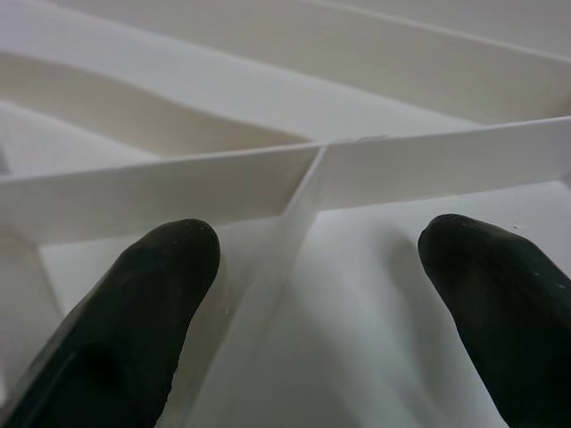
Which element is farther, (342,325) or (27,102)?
(27,102)

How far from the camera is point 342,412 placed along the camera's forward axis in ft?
0.30

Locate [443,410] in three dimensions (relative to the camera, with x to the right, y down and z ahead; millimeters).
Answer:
(40, 50, 92)

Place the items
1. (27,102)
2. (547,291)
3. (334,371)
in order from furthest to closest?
1. (27,102)
2. (334,371)
3. (547,291)

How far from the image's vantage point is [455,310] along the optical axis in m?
0.09

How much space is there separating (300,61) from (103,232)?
0.12m

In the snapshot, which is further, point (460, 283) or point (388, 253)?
point (388, 253)

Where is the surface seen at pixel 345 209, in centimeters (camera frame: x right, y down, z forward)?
(1.9, -0.2, 12.4)

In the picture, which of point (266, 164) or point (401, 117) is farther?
point (401, 117)

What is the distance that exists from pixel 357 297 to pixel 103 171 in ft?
0.27

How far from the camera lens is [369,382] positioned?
0.10m

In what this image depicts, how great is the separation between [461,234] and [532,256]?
1.7 cm

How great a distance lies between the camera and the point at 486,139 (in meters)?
0.11

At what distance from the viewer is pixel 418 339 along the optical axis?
0.10 m

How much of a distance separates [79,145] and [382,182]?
0.12 m

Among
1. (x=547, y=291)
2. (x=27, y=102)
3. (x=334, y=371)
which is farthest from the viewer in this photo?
(x=27, y=102)

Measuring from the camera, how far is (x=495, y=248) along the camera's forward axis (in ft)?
0.23

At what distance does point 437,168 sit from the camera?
116 mm

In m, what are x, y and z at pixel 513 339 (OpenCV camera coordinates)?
(0.041, 0.023, 0.065)

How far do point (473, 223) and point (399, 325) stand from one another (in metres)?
0.04

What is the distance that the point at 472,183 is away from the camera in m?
0.12

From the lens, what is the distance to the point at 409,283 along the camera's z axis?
111 mm

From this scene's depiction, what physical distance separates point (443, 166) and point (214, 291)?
0.264 feet
